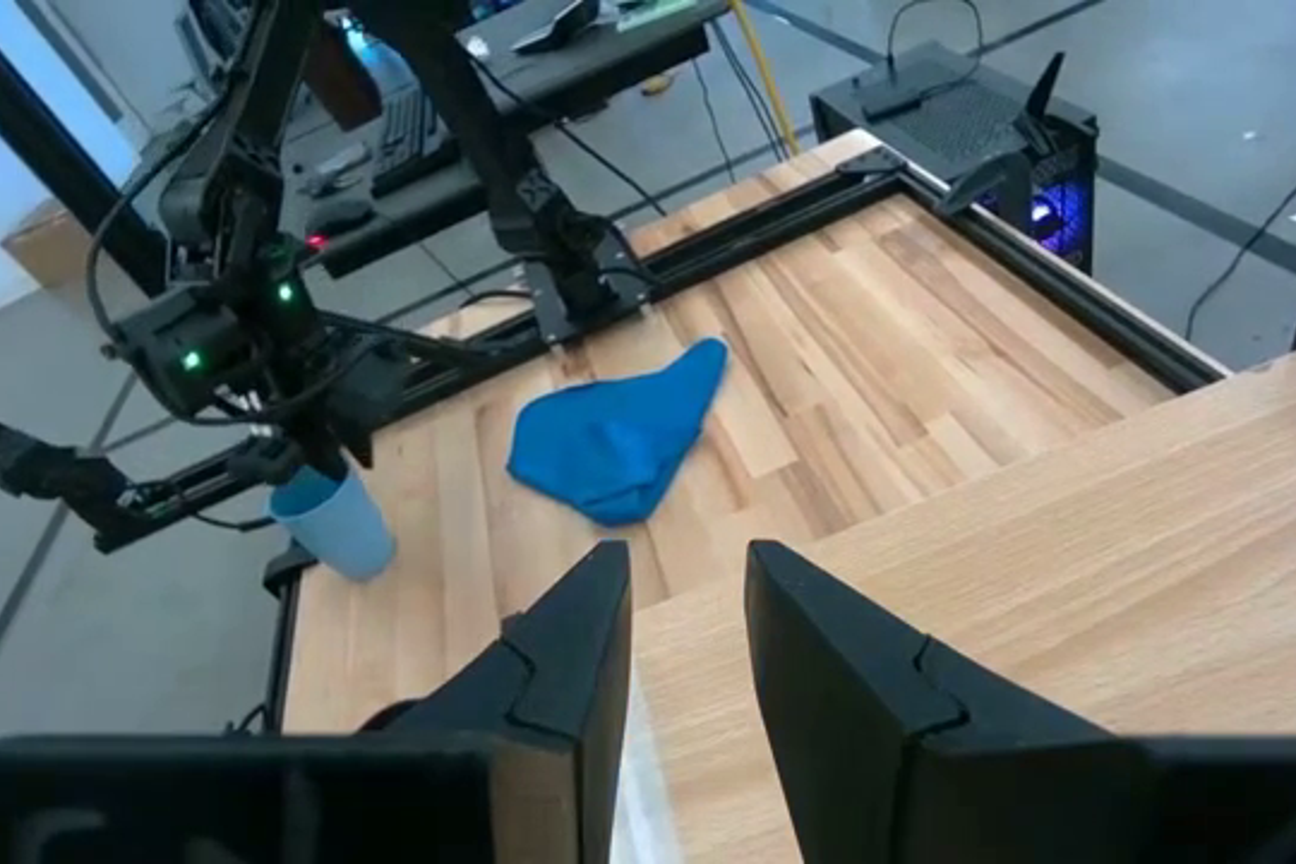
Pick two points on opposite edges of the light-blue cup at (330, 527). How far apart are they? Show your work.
Actual size ≈ 7.3 cm
Opposite edges: (309, 551), (366, 490)
Apparent size = √((366 − 309)² + (551 − 490)²) = 83 px
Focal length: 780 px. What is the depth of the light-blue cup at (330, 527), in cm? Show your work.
Distance = focal length × actual size / apparent size = 780 × 7.3 / 83 = 68.6 cm
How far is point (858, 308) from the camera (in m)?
0.750
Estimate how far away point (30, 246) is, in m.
4.649
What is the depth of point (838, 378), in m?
0.690
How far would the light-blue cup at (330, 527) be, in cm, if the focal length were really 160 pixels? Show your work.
Distance = focal length × actual size / apparent size = 160 × 7.3 / 83 = 14.1 cm
